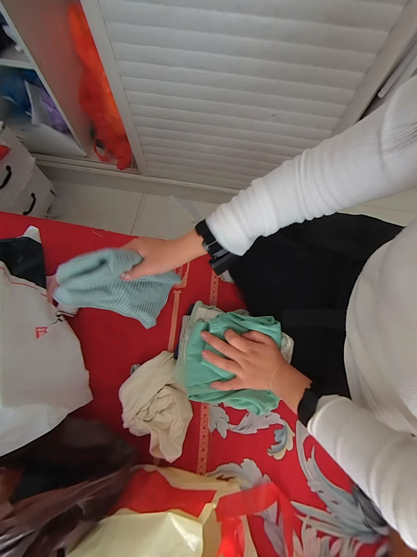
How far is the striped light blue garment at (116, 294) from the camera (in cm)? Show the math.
Edges: (55, 272), (169, 295)
Actual size: about 20.0 cm
Size in pixels = sqrt((169 - 55)^2 + (295 - 272)^2) = 116 px
Focal length: about 220 px
Depth = focal length * actual size / size in pixels = 220 * 20.0 / 116 = 37.9 cm
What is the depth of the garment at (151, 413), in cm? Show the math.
Edges: (138, 366), (173, 462)
Actual size: about 19.9 cm
Size in pixels = sqrt((173 - 138)^2 + (462 - 366)^2) = 102 px
Depth = focal length * actual size / size in pixels = 220 * 19.9 / 102 = 42.9 cm
